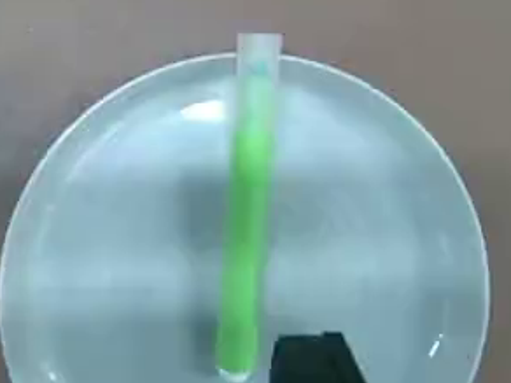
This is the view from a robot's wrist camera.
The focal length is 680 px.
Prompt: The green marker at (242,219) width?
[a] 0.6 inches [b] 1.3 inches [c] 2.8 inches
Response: a

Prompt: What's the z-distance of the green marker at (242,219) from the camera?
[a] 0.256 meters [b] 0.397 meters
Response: a

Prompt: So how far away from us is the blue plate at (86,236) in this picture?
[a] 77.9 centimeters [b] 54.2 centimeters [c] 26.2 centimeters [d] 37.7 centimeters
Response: c

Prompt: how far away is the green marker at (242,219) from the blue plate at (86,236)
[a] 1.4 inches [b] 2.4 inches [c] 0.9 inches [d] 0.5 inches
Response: b

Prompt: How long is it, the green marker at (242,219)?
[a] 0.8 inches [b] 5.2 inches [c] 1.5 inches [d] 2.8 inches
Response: b

